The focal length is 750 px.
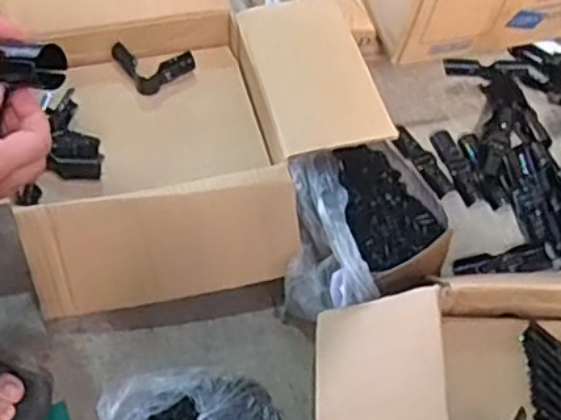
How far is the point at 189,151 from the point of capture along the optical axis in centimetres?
94.2

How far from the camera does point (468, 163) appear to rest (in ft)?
3.404

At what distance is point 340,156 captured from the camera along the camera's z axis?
0.953 meters

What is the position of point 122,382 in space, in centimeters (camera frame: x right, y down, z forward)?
(-16.2, 17.7, 76.2)

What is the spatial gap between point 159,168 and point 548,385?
50.6cm

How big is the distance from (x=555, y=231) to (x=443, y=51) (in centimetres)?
28.0

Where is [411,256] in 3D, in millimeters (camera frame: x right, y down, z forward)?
(151, 54, 870)

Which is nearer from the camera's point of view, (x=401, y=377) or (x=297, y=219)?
(x=401, y=377)

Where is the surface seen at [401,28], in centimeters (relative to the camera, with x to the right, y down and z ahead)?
(15.4, -23.1, 97.9)

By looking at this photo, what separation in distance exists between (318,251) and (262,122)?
20.2cm

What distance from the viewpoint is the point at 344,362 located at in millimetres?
743

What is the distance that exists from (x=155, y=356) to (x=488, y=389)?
0.366 meters

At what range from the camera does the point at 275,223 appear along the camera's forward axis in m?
0.828

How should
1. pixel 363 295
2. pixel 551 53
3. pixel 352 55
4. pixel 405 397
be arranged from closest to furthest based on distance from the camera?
pixel 405 397 → pixel 363 295 → pixel 352 55 → pixel 551 53

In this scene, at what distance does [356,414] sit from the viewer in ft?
2.342

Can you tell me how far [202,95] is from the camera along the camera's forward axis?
3.239ft

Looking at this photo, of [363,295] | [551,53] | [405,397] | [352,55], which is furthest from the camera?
[551,53]

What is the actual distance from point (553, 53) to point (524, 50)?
1.69 inches

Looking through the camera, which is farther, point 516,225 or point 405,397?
point 516,225

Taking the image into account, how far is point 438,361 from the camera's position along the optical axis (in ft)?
2.335

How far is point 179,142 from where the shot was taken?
951 millimetres

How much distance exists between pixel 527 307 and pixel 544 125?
368 millimetres

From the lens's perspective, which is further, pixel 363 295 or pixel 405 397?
pixel 363 295
